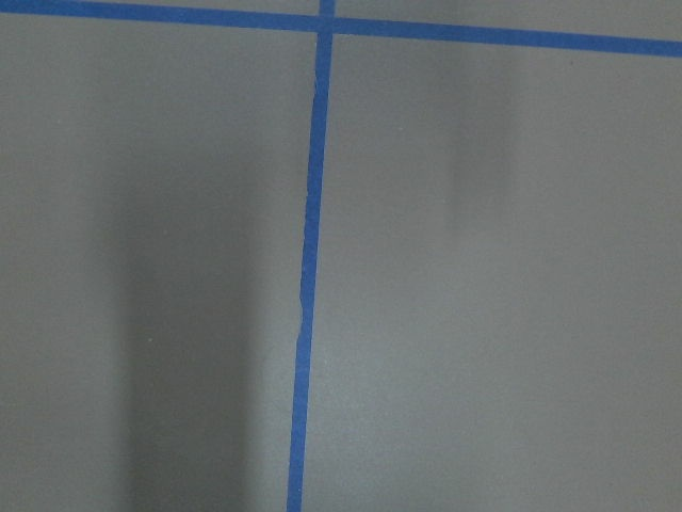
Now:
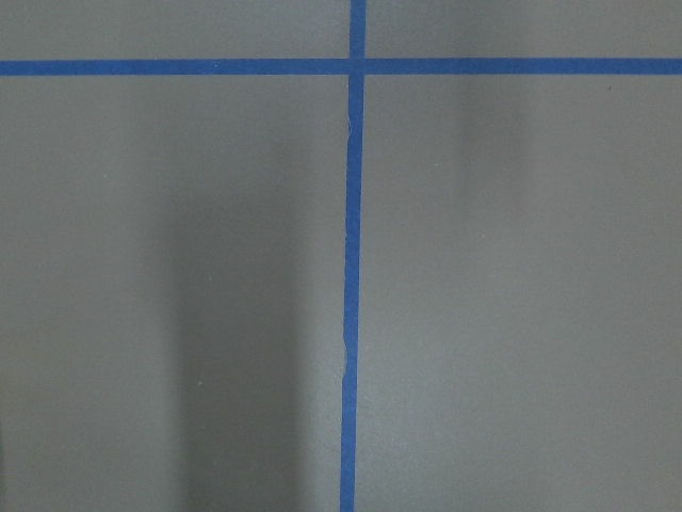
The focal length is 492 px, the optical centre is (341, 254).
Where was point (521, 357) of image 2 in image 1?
[475, 325]
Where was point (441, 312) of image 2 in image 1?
[399, 276]
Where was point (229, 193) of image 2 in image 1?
[189, 146]
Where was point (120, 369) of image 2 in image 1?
[67, 324]
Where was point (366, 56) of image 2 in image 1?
[336, 14]
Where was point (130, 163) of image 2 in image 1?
[86, 110]
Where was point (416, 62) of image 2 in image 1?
[385, 24]
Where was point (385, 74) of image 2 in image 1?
[353, 34]
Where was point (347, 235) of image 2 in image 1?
[309, 195]
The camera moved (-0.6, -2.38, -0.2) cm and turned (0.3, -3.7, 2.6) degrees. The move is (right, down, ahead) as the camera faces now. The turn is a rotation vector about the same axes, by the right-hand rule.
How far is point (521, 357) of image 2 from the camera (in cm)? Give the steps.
Same point in image 1: (475, 325)
Lens distortion: small
Without the rotation = (475, 325) rotated by (-0.3, 3.7, -2.6) degrees = (513, 322)
Parallax in y = 322 - 357 = -35 px
Pixels from centre = 322 - 254 = 68 px
Depth = (focal length * move down - pixels from centre * move ahead) / parallax = (492 * (-2.38) - 68 * (-0.2)) / (-35) = (-1170.96 - (-13.6)) / (-35) = -1157.36 / (-35) = 33.1 cm
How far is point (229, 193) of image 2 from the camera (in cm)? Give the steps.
Same point in image 1: (189, 146)
Lens distortion: small
Without the rotation = (189, 146) rotated by (-0.3, 3.7, -2.6) degrees = (219, 157)
Parallax in y = 157 - 193 = -36 px
Pixels from centre = 157 - 254 = -97 px
Depth = (focal length * move down - pixels from centre * move ahead) / parallax = (492 * (-2.38) - (-97) * (-0.2)) / (-36) = (-1170.96 - 19.4) / (-36) = -1190.36 / (-36) = 33.1 cm
